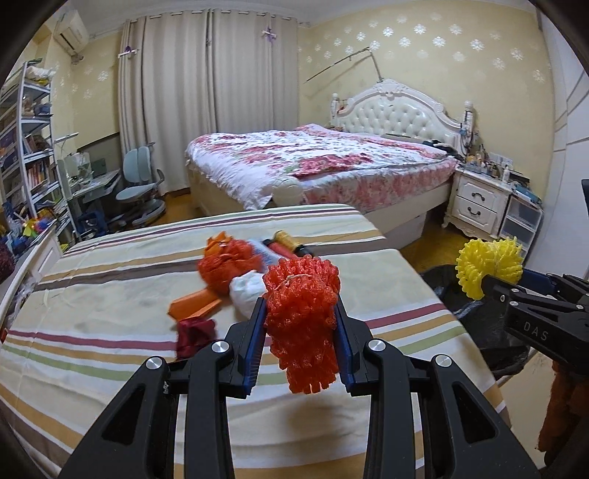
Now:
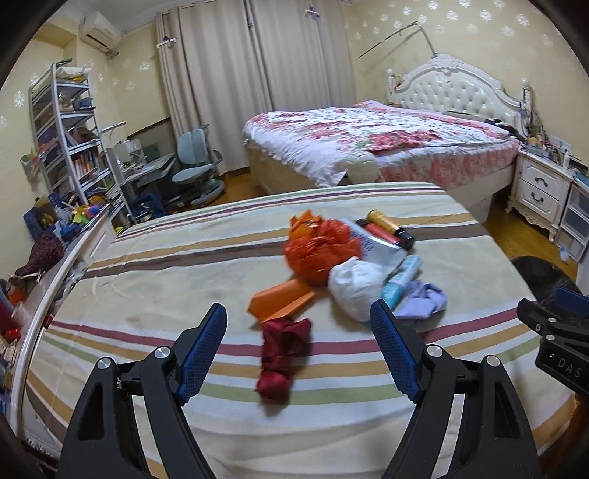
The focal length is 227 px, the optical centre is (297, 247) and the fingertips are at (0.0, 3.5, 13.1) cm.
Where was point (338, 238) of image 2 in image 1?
[241, 255]
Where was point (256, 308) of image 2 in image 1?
[173, 311]
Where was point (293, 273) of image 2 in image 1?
[206, 284]
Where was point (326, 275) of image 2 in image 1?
[228, 285]
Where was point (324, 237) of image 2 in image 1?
[229, 254]
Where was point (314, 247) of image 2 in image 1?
[220, 262]
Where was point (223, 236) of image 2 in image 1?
[155, 254]
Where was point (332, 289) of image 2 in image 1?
[232, 295]
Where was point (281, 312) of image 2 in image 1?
[193, 315]
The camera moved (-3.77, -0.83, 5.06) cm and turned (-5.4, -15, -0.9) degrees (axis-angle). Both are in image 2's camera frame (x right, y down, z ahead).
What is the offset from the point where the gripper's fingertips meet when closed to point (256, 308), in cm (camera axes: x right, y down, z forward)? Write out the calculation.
In image 1: (173, 311)
Lens distortion: too large to triangulate
Depth ≈ 19.9 cm
Right of the camera ≈ -3.8 cm
Down from the camera ≈ 5.5 cm
Offset = (right, down, depth) − fingertips = (-3.8, 5.5, 19.9) − (0.0, 3.5, 13.1) = (-3.8, 2.0, 6.8) cm
Is that point where the fingertips would close? no
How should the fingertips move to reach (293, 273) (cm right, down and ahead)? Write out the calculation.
In image 1: (206, 284)
Lens distortion: too large to triangulate
Depth ≈ 25.2 cm
Right of the camera = (x − centre x) × depth ÷ focal length = (293 − 297) × 25.2 ÷ 227 = -0.4 cm
Down from the camera = (y − centre y) × depth ÷ focal length = (273 − 247) × 25.2 ÷ 227 = 2.9 cm
Offset = (right, down, depth) − fingertips = (-0.4, 2.9, 25.2) − (0.0, 3.5, 13.1) = (-0.4, -0.6, 12.1) cm
Is that point where the fingertips would close? no
